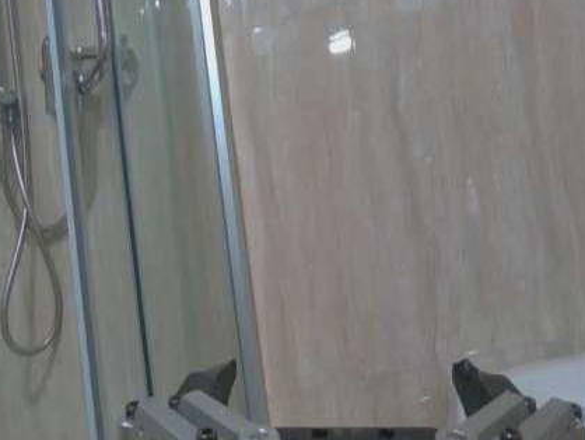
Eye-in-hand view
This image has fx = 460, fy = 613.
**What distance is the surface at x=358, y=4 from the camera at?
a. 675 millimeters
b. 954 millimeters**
b

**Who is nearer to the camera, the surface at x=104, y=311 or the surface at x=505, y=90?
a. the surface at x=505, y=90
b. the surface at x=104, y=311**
b

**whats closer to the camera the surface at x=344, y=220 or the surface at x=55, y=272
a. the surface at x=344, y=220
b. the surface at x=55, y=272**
a

